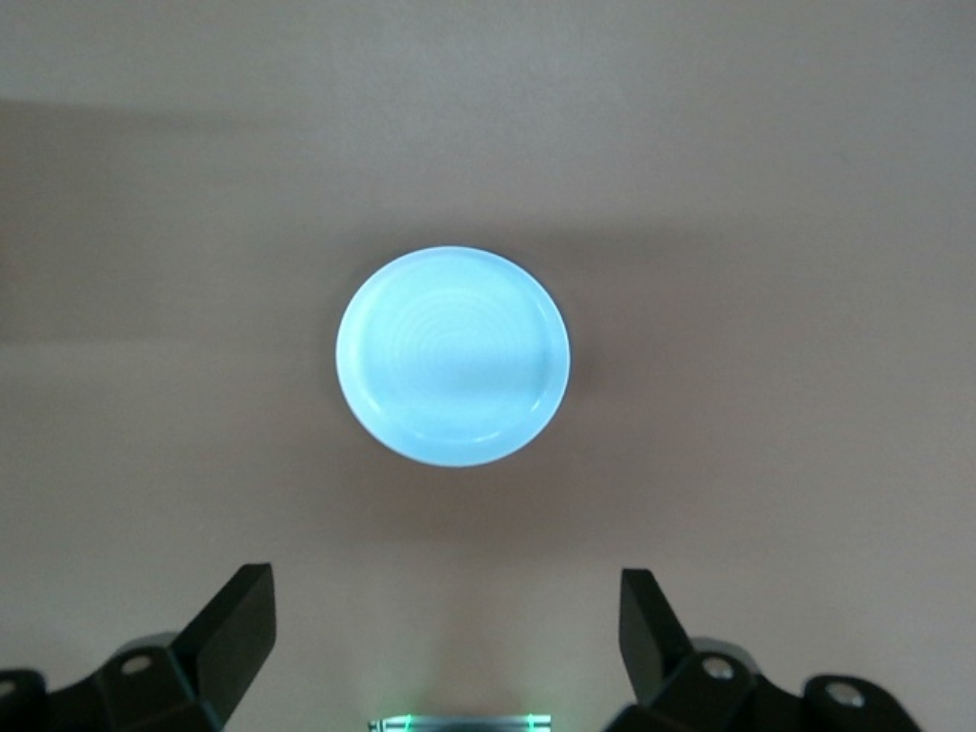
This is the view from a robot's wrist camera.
How much farther forward along the gripper's pointing direction is the pale blue plate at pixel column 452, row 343 than the fingertips in centimeters? Round it. approx. 32 centimeters
in gripper frame, up/down to the pale blue plate in centimeters? Round it. up by 4 centimeters
In which direction and by how much should the end effector translate sideways to align with the pale blue plate in centimeters? Round it. left by 2 centimeters
